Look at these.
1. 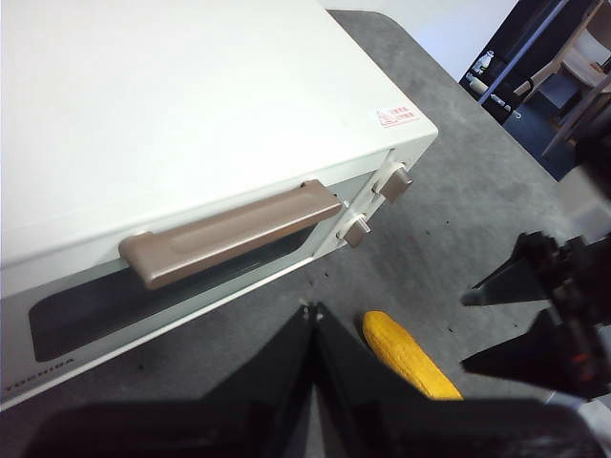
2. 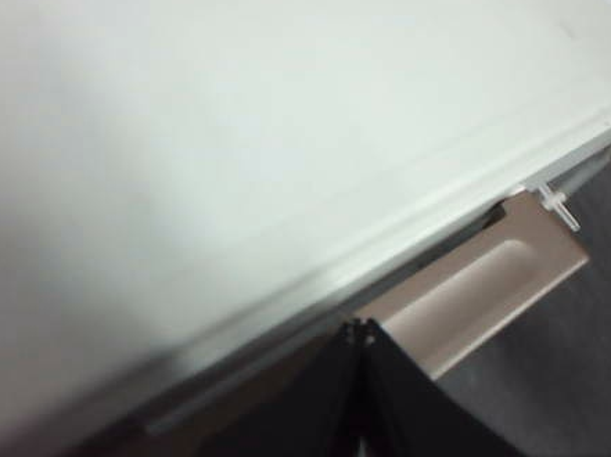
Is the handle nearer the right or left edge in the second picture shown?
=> right
